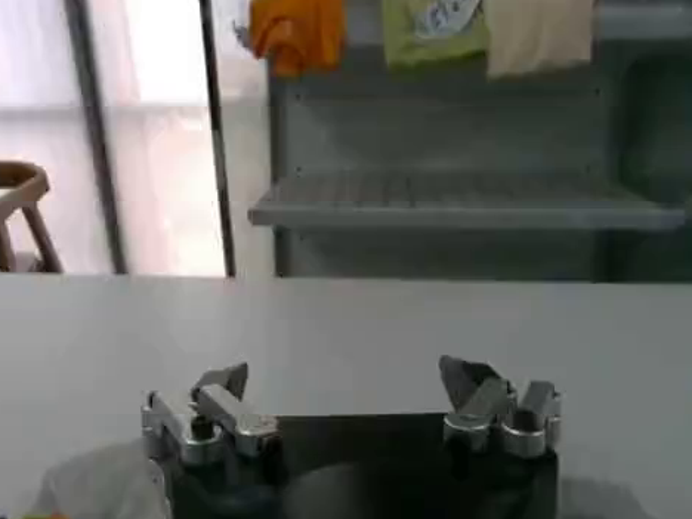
How far is point [592, 107] away from point [225, 110]?
A. 7.7 ft
B. 5.2 ft
C. 2.4 ft
D. 3.6 ft
=> D. 3.6 ft
I'm trying to figure out if point [528, 224] or point [558, 116] is closer to the camera. Which?
A. point [528, 224]
B. point [558, 116]
=> A. point [528, 224]
Measure how far point [558, 116] and point [210, 334] are from each other.
A. 3.9 ft
B. 8.5 ft
C. 1.8 ft
=> A. 3.9 ft
which one is more distant point [9, 93] or point [263, 46]
A. point [263, 46]
B. point [9, 93]
=> B. point [9, 93]
does the camera sit more than 10 ft from point [592, 107]
A. Yes
B. No
=> B. No
Compared with point [210, 334], is point [225, 110] farther from the camera?
A. Yes
B. No
=> A. Yes
how far between point [9, 93] and point [263, 46]
A. 2.2 ft
B. 4.3 ft
=> B. 4.3 ft
